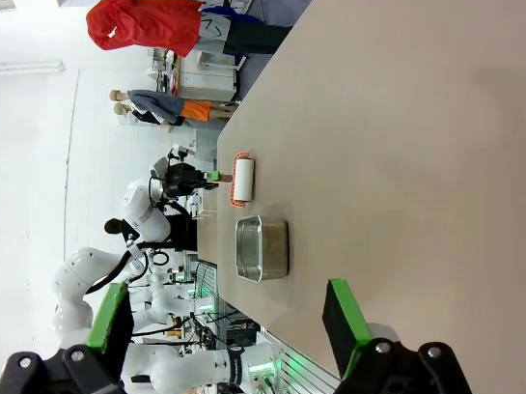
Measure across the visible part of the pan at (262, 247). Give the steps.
Real span ≈ 11.2 cm
Edges: (262, 216), (262, 280)
Span in pixels = 280 − 216 = 64 px
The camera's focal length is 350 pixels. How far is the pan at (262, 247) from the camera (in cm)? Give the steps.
Distance = focal length × real span ÷ span in pixels = 350 × 11.2 ÷ 64 = 61.2 cm
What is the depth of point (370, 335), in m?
0.100
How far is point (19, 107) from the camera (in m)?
4.600
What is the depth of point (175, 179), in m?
0.959
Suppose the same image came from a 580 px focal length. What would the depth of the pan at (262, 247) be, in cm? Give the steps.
Distance = focal length × real span ÷ span in pixels = 580 × 11.2 ÷ 64 = 101.5 cm
